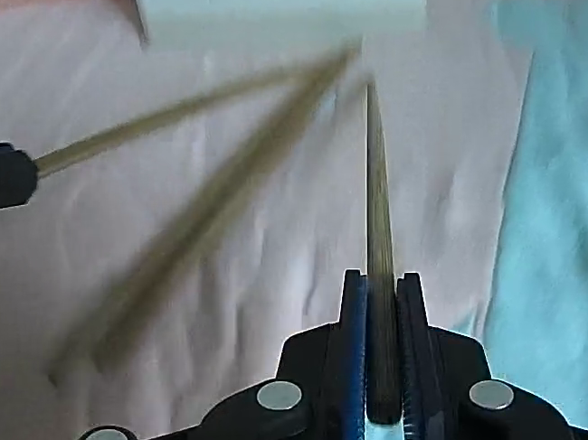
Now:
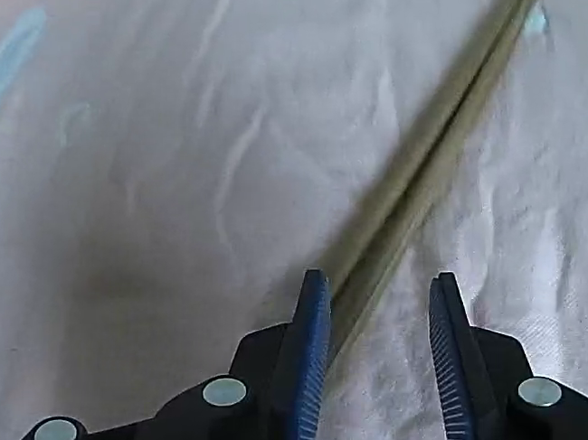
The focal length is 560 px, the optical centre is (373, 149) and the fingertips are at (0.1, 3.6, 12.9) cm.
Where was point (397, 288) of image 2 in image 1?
[183, 297]
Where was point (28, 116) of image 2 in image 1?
out of view
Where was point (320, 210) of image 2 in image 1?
[134, 236]
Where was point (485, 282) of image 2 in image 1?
[246, 297]
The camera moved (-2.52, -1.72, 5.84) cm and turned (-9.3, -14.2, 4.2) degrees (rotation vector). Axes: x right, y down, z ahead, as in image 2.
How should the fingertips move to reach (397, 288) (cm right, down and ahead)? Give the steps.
Same point in image 1: (183, 297)
Lens distortion: too large to triangulate
Estimated depth ≈ 16.7 cm
Right of the camera ≈ 0.7 cm
Down from the camera ≈ 4.3 cm
From the fingertips = (right, down, depth) - fingertips = (0.7, 4.3, 16.7) - (0.1, 3.6, 12.9) = (0.6, 0.7, 3.8) cm
Would closing now pinch that exact spot? no
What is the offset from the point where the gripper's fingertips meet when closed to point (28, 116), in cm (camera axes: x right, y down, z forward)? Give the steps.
Same point in image 1: out of view, so can't triangulate
Estimated depth ≈ 28.7 cm
Right of the camera ≈ -20.5 cm
Down from the camera ≈ -2.0 cm
From the fingertips = (right, down, depth) - fingertips = (-20.5, -2.0, 28.7) - (0.1, 3.6, 12.9) = (-20.6, -5.6, 15.8) cm
Would closing now pinch that exact spot? no
